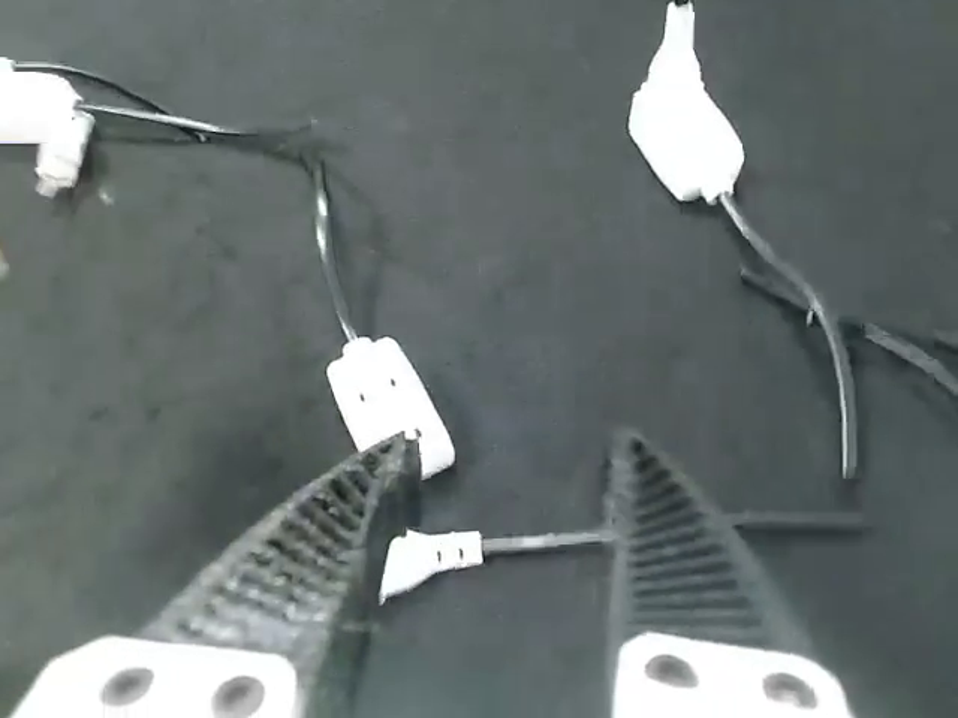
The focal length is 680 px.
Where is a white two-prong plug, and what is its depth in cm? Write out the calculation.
Pixel: (380, 395)
Edges: (348, 430), (425, 391)
Apparent span = √((425 - 348)² + (430 - 391)²) = 86 px
Physical span ≈ 3.0 cm
Depth = focal length · physical span / apparent span = 680 · 3.0 / 86 = 23.7 cm
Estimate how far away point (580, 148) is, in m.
0.304
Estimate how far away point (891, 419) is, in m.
0.234
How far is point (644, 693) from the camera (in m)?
0.073
